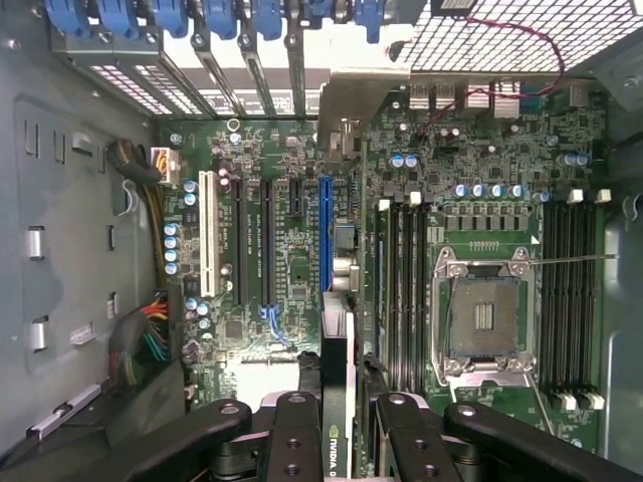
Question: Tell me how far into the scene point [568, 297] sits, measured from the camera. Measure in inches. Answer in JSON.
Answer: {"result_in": 11.4}

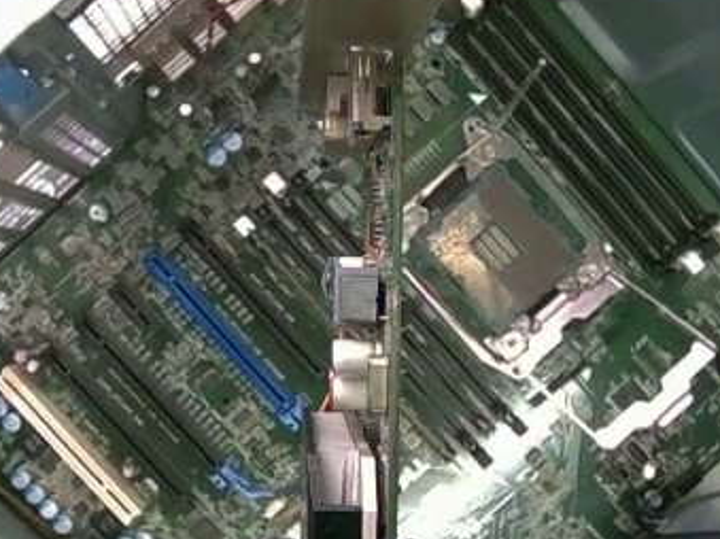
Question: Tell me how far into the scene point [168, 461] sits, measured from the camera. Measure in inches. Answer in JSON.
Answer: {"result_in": 14.3}

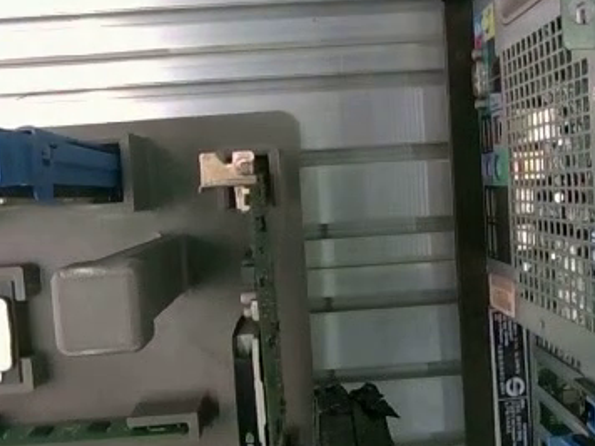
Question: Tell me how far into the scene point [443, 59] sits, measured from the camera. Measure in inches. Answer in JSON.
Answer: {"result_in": 13.7}

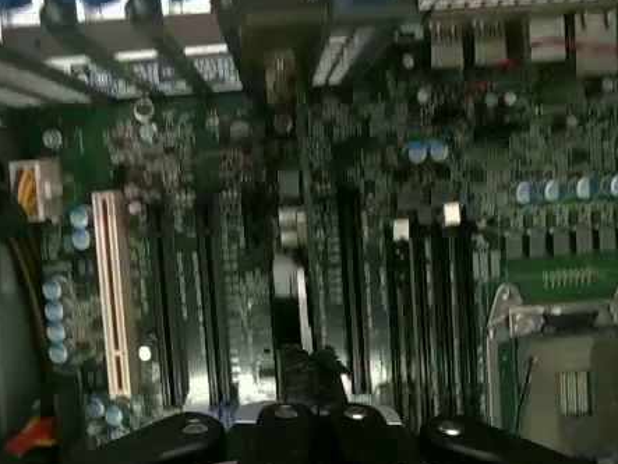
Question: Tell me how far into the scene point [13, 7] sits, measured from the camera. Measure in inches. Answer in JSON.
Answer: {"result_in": 4.7}

